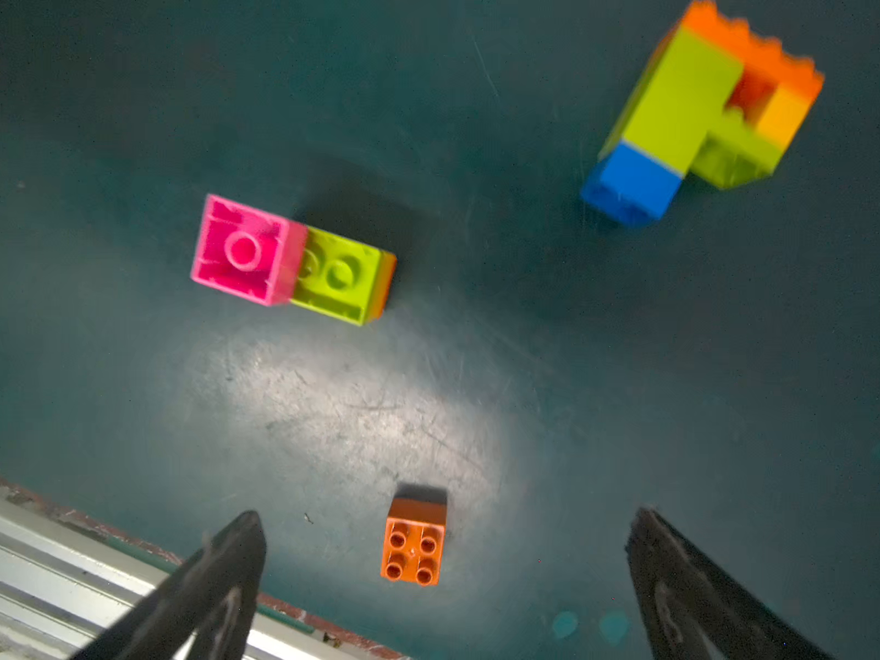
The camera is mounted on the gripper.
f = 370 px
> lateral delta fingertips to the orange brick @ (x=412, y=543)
17 mm to the left
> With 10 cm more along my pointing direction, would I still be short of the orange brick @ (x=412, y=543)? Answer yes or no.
no
